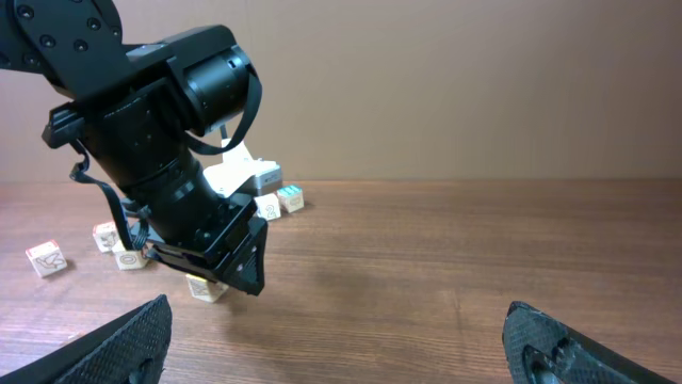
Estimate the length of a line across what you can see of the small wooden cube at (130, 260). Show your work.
Physical size ≈ 4.3 cm
Edges: (111, 251), (143, 266)
Size in the image = √((143 - 111)² + (266 - 251)²) = 35 px
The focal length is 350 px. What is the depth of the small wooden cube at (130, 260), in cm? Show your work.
Distance = focal length · physical size / size in the image = 350 · 4.3 / 35 = 43.0 cm
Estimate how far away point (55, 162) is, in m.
0.71
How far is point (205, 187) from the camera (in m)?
0.26
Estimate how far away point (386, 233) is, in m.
0.47
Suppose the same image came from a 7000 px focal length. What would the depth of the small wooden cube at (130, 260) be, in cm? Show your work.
Distance = focal length · physical size / size in the image = 7000 · 4.3 / 35 = 860.0 cm
